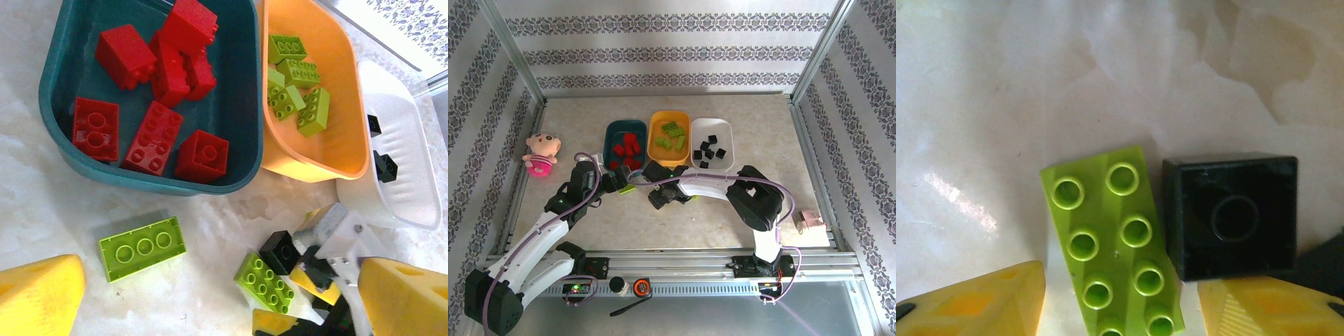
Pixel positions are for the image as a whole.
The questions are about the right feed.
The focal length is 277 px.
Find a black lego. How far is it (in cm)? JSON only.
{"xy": [1232, 217], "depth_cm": 7.3}
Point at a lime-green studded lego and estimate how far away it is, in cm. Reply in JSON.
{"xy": [1109, 238], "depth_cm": 8.2}
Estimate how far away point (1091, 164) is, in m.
0.08
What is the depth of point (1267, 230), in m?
0.07
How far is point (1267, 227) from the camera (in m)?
0.07
